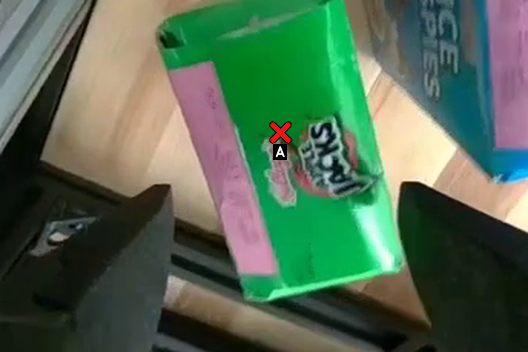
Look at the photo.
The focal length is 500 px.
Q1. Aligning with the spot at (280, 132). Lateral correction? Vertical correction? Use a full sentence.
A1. The sideways and vertical offset from the gripper's axis to the spot at (280, 132) is 0.3 cm to the left and 1.4 cm up.

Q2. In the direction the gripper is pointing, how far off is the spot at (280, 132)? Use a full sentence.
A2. The forward offset of the spot at (280, 132) from the gripper's fingertips along the gripper's axis is 0.6 cm.

